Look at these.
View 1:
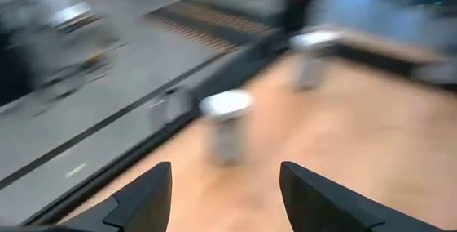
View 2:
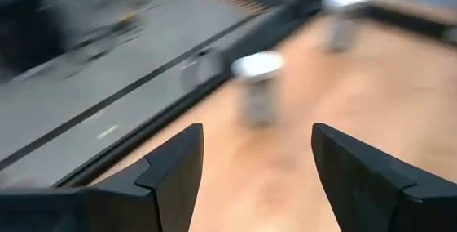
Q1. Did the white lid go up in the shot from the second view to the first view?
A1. no

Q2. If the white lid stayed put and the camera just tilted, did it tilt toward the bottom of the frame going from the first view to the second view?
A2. yes

